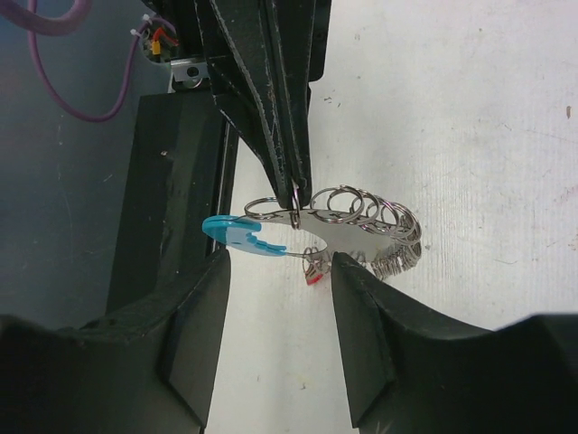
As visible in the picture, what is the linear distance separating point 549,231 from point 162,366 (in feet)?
1.21

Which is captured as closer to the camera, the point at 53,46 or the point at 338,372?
the point at 338,372

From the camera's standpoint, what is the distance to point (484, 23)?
37.6 cm

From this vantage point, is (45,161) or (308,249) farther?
(45,161)

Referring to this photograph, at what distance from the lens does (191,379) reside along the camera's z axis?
0.291 feet

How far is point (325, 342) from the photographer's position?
0.36m

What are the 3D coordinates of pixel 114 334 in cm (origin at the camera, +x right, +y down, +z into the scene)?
(-3.1, 2.1, 6.3)

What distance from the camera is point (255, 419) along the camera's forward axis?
0.37 meters

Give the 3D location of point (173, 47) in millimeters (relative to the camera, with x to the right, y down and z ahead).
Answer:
(-154, -228, 479)

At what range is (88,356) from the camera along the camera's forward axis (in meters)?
0.04

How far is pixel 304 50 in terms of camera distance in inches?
5.20

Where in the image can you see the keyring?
(361, 221)

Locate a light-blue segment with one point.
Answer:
(237, 231)

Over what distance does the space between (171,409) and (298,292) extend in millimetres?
314

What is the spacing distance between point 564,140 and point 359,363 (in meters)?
0.36

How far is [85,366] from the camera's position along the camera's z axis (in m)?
0.05

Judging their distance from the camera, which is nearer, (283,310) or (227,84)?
(227,84)

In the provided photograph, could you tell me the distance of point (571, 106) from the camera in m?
0.34

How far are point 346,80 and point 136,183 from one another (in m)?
0.30
